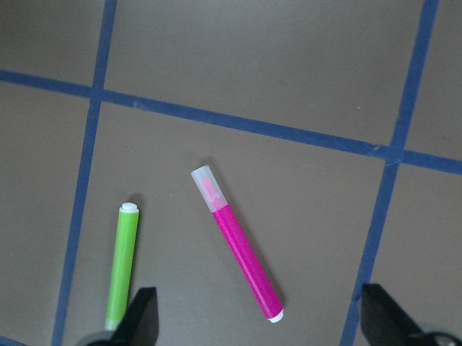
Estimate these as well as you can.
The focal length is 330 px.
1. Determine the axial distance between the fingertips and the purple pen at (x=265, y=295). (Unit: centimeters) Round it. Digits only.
9
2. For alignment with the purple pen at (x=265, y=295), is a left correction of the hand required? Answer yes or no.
no
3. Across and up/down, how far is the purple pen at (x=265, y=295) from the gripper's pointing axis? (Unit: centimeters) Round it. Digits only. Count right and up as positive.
(1, -4)
